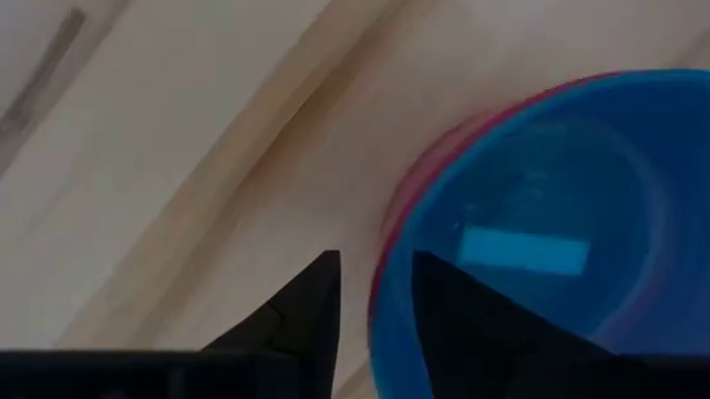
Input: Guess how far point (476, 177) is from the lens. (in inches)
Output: Approximately 5.4 in.
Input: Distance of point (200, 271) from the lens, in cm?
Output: Around 14.4 cm.
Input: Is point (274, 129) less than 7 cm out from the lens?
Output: nope
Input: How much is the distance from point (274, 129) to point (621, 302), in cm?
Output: ~13.8 cm
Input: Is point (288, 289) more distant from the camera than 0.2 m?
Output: nope
